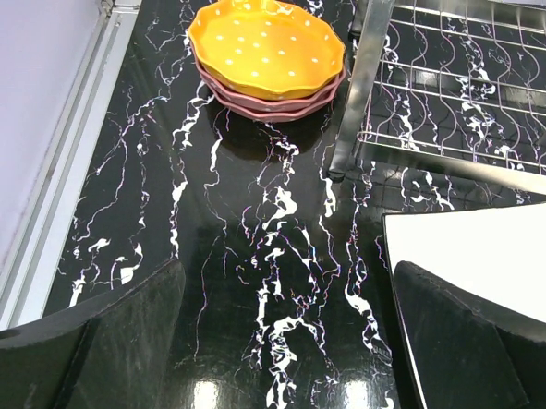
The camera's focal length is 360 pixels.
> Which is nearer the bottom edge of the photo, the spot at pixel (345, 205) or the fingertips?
the fingertips
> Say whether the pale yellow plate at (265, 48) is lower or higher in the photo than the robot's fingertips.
higher
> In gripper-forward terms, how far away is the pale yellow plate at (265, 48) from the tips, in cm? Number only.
39.2
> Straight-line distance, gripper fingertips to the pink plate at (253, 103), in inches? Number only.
12.9
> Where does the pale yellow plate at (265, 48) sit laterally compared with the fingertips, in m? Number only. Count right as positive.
-0.041
